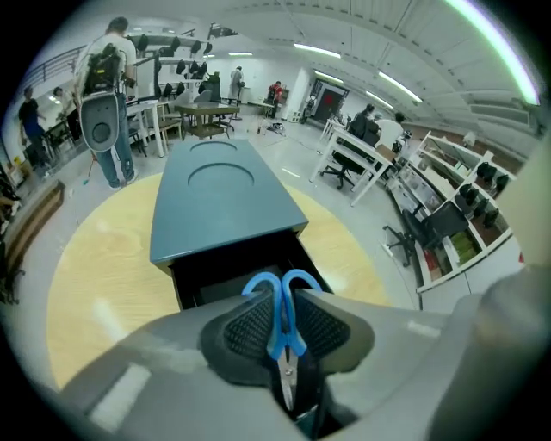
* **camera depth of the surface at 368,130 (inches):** 59.7
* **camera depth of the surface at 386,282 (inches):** 43.2
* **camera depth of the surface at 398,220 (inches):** 79.6
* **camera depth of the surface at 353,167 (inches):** 64.1
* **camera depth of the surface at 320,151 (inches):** 114.7
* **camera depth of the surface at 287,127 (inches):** 142.7
